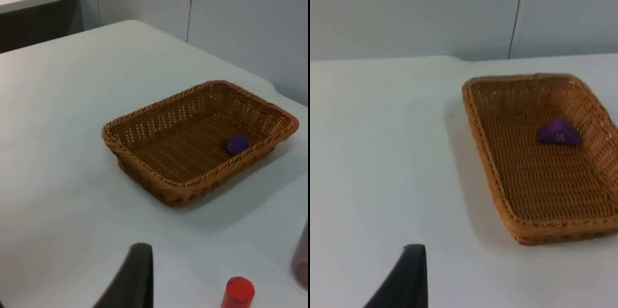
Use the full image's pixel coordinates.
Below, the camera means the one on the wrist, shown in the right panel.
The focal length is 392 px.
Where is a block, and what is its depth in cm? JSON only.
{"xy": [557, 131], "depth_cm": 58.8}
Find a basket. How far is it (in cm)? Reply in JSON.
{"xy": [485, 148], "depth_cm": 51.8}
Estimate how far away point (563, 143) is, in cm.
60.2
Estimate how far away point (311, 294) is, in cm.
43.1
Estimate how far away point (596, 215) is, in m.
0.51
